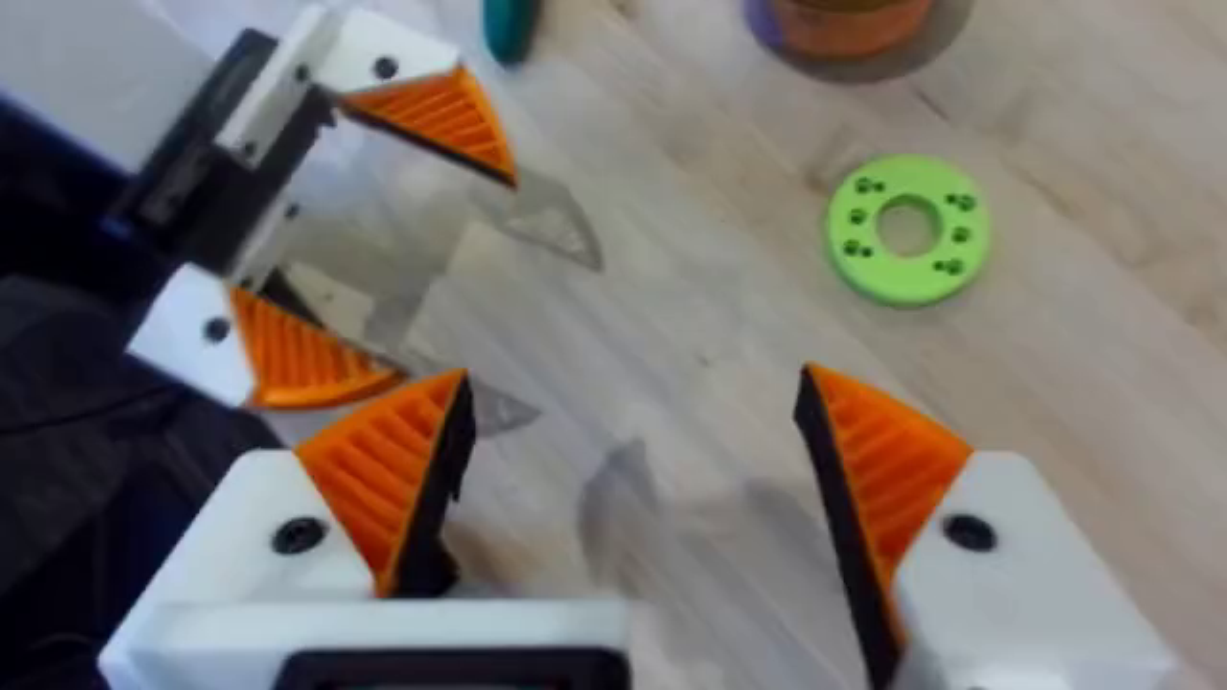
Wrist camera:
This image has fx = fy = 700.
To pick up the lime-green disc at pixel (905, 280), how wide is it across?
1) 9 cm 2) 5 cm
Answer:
1
